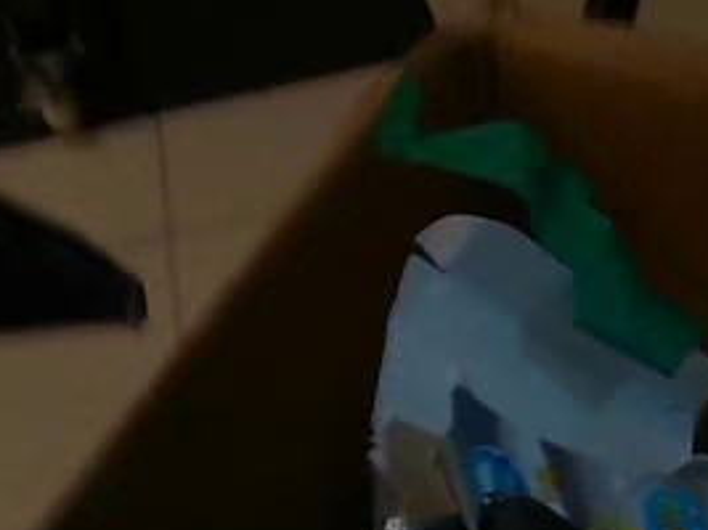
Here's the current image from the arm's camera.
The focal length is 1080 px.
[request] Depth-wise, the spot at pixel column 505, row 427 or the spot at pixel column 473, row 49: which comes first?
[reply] The spot at pixel column 505, row 427.
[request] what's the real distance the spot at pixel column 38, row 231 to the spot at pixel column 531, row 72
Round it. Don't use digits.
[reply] Twenty-three centimetres.
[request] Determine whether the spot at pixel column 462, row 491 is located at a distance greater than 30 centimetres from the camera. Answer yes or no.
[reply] No.
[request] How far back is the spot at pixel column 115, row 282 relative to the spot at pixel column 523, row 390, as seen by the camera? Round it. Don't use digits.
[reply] Four centimetres.
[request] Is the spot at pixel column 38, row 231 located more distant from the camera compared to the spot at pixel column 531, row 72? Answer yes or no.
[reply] No.
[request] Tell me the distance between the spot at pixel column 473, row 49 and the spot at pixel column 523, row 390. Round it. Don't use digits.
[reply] Twenty-three centimetres.
